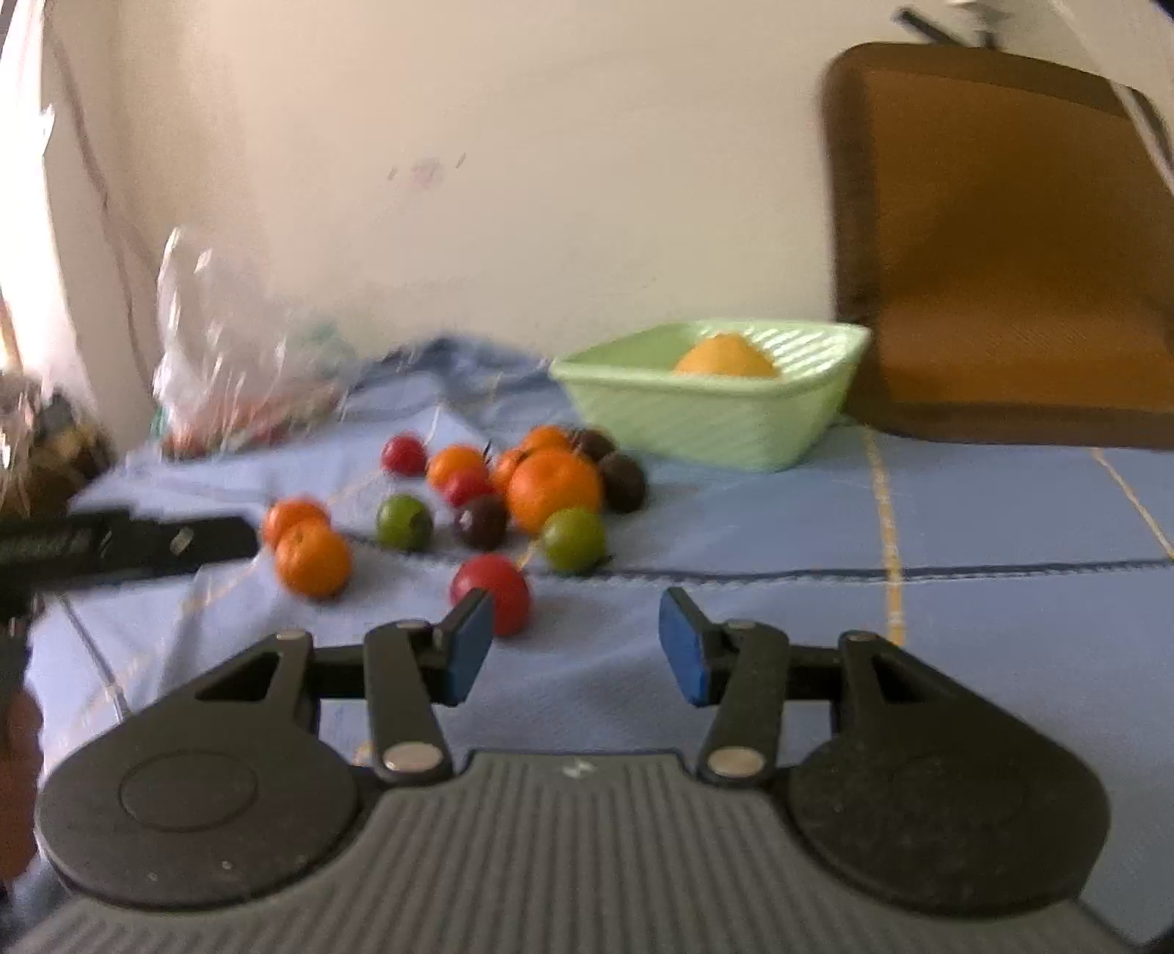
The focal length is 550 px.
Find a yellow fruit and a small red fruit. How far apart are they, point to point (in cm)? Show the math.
Yellow fruit: pixel (727, 352), depth ≈ 27.6 cm
Small red fruit: pixel (491, 574), depth ≈ 19.3 cm
Offset in the image plane ≈ 14.8 cm
Depth offset = 27.6 - 19.3 = 8.3 cm
Straight-line distance = √(offset in the image plane² + depth offset²) = √(14.8² + 8.3²) = 17.0 cm
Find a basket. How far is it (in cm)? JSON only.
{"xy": [625, 389], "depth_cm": 29.1}
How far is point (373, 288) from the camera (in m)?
0.519
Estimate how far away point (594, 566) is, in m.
0.226
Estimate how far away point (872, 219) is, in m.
0.328
